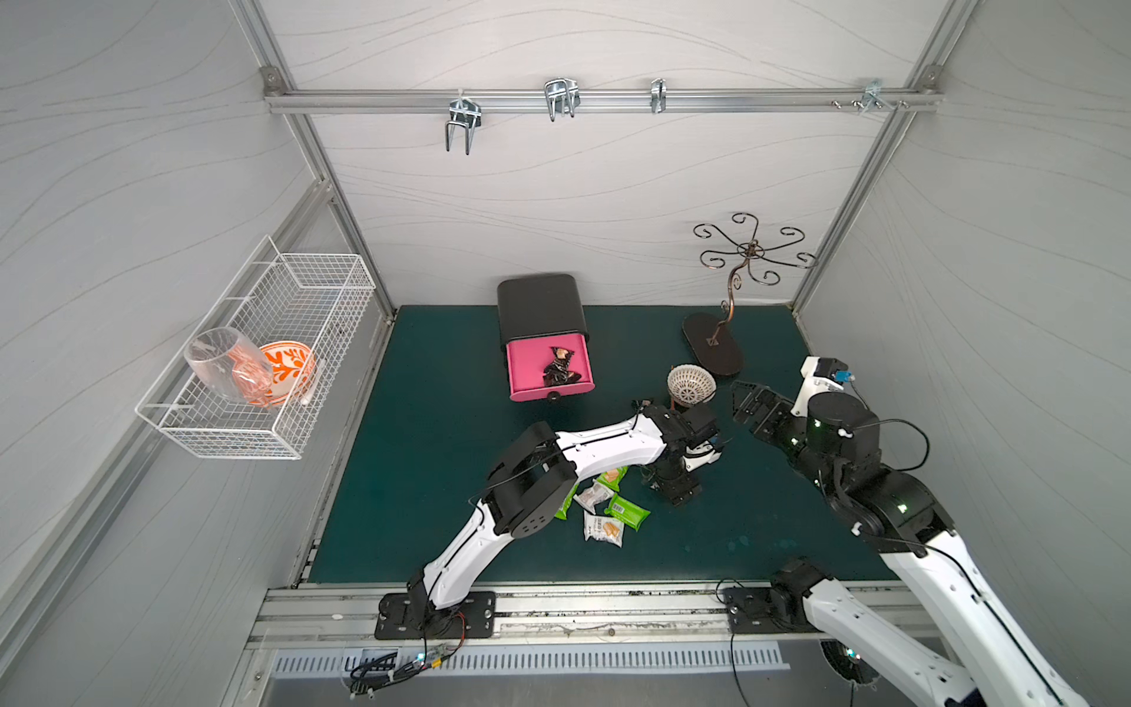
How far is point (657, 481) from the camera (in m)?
0.795
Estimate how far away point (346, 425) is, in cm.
105.4
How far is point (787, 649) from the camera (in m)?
0.727
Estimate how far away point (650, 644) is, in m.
0.732
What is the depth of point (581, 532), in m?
0.834
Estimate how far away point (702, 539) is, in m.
0.831
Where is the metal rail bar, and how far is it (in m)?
(913, 103), 0.808 m
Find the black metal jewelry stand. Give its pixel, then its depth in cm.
(721, 357), 111.0 cm
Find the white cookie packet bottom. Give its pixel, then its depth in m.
(602, 528), 0.827 m
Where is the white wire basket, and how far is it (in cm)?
(280, 336), 75.5 cm
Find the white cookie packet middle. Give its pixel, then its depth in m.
(597, 494), 0.875 m
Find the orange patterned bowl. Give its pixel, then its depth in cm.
(293, 364), 68.7 cm
